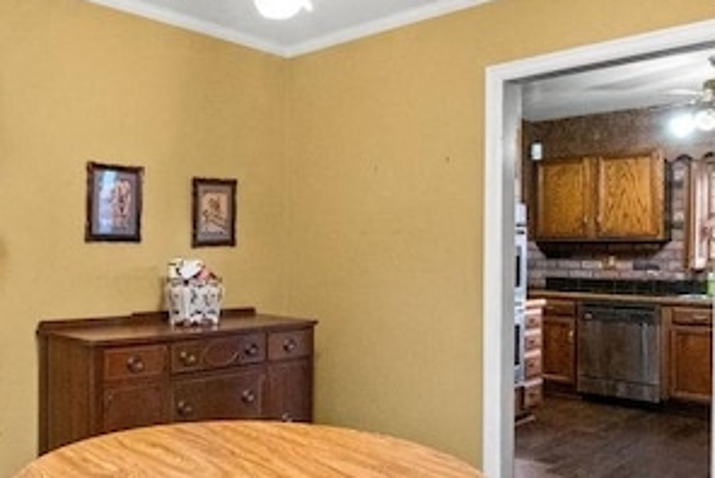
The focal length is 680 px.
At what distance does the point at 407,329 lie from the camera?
3.70m

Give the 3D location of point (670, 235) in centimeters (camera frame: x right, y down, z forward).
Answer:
(253, -2, 633)

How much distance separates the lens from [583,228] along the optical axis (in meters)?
6.55

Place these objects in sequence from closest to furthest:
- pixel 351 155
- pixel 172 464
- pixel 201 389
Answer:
pixel 172 464
pixel 201 389
pixel 351 155

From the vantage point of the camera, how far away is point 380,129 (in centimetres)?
382

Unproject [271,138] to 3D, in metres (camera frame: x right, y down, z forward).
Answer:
(-0.56, -0.62, 4.19)

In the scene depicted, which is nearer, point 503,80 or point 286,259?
point 503,80

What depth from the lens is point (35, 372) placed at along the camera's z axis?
9.53 feet

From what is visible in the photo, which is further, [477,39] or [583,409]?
[583,409]

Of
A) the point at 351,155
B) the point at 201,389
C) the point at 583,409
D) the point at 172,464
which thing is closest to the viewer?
the point at 172,464

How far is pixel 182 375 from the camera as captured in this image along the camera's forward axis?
299 centimetres

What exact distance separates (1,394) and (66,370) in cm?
32

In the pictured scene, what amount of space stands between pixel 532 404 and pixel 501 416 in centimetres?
251

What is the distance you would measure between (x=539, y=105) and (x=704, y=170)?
1.41m

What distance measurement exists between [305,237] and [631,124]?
11.9 ft

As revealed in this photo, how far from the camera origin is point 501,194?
3.42m

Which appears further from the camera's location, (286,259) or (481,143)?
(286,259)

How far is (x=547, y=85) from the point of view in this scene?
5.37 meters

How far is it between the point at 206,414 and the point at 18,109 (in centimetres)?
165

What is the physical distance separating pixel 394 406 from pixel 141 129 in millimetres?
1998

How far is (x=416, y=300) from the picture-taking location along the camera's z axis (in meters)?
3.66

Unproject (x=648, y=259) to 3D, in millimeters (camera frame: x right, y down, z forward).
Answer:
(2420, 184, 6480)

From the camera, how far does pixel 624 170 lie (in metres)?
6.36
